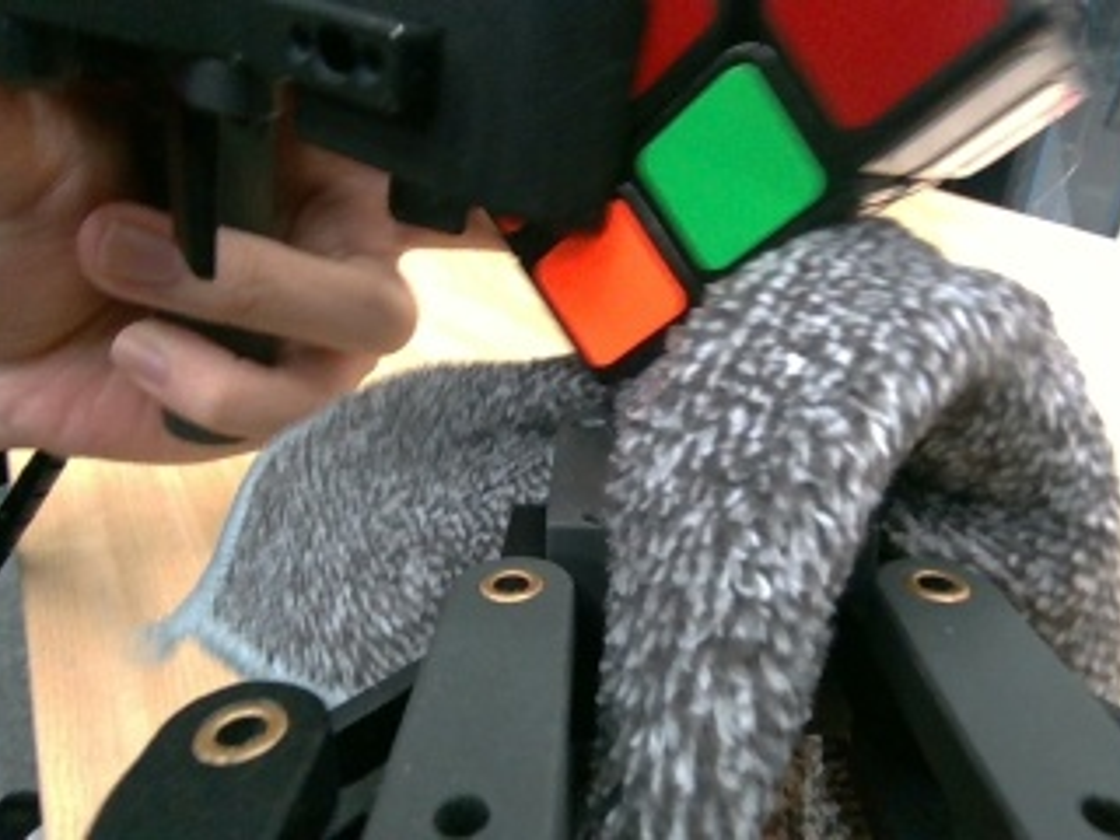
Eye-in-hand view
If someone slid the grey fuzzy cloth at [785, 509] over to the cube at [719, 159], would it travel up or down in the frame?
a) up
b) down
a)
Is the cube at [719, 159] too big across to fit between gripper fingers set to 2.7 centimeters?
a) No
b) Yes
a)
